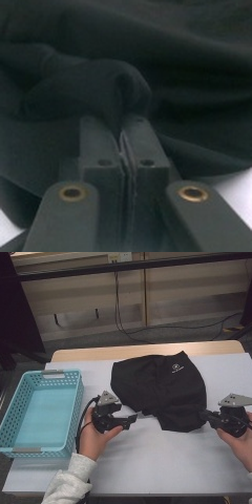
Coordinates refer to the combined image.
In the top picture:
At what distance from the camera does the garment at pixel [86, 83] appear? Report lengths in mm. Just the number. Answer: 127
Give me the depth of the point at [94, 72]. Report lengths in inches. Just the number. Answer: 5.1
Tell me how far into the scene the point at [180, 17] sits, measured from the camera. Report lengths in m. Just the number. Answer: 0.223
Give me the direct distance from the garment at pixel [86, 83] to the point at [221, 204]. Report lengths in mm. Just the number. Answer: 73
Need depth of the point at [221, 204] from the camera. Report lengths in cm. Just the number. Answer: 7.0
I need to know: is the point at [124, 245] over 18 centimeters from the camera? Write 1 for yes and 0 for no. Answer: 0
